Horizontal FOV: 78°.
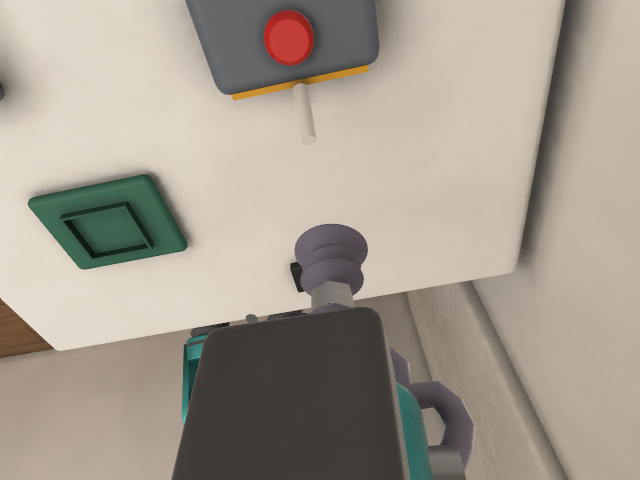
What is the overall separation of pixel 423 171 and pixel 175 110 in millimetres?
254

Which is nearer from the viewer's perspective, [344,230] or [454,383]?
[344,230]

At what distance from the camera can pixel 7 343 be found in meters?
1.882

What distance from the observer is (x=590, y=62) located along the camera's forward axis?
339 millimetres

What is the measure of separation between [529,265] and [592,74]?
0.869 feet

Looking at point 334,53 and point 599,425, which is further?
point 599,425

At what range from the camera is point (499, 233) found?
19.12 inches

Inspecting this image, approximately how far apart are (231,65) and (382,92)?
0.461 ft

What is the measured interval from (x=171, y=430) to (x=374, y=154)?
1.485 meters

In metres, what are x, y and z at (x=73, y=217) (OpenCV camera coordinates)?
(-0.251, -0.023, 0.405)

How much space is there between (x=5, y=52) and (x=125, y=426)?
1.580 m

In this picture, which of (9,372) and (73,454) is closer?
(73,454)

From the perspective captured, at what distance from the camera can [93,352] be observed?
6.111ft

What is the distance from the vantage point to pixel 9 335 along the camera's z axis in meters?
1.846

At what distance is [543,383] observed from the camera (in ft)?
1.829

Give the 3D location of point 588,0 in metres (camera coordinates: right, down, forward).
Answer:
(0.221, -0.197, 0.327)

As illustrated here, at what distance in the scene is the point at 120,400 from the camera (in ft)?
5.368

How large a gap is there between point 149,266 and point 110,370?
156.5 cm

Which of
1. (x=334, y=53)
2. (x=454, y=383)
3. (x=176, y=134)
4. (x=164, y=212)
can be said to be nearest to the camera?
(x=334, y=53)

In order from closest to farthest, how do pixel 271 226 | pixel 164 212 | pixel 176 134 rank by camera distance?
pixel 176 134 → pixel 164 212 → pixel 271 226

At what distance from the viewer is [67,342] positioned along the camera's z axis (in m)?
0.570

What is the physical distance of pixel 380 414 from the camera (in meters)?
0.053

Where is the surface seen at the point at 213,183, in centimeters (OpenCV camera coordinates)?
(-11.2, -5.9, 41.7)
